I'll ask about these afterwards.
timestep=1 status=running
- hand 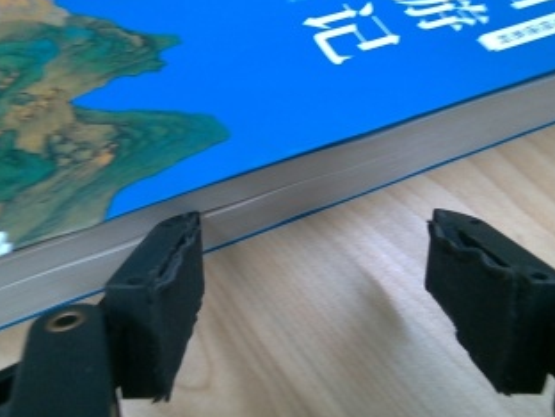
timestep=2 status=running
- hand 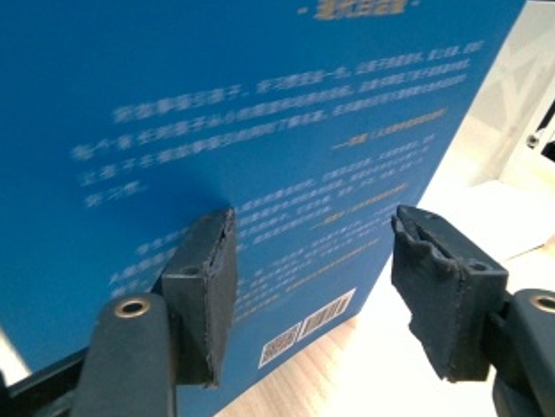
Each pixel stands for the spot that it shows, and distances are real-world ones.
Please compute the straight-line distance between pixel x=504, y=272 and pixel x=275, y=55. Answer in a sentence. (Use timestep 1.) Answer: I'd say 81 millimetres.
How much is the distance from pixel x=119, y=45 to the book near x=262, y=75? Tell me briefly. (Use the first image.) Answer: About 42 millimetres, straight-line.
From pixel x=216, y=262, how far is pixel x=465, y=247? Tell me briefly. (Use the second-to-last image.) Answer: Best guess: 72 millimetres.
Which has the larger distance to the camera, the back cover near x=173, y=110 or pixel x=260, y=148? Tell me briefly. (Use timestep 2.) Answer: pixel x=260, y=148
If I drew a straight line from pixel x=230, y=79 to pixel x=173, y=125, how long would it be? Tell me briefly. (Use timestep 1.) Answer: Around 21 millimetres, point to point.
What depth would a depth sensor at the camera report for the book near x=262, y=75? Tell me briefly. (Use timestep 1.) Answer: Around 108 millimetres.
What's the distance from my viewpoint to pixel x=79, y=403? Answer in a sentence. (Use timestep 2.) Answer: It's 48 millimetres away.
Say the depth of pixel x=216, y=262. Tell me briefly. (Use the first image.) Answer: Looks like 121 millimetres.
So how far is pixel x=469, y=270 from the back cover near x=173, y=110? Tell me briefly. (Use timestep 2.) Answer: Straight line: 70 millimetres.
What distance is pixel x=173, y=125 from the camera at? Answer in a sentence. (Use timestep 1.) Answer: The camera is 99 millimetres from pixel x=173, y=125.
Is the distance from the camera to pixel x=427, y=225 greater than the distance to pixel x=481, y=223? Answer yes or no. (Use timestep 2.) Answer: no
